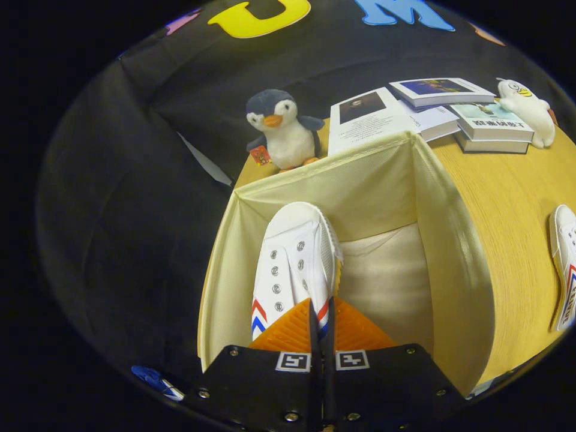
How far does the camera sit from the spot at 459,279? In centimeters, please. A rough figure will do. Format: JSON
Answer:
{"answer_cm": 8}
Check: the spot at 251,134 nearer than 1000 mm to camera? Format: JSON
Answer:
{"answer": true}
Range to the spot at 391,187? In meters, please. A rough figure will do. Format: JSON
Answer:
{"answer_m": 0.17}
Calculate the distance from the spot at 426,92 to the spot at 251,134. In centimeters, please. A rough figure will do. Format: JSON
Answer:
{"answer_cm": 68}
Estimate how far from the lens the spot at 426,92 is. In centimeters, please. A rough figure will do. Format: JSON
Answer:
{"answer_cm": 26}
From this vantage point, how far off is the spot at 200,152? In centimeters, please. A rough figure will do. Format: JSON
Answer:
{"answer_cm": 90}
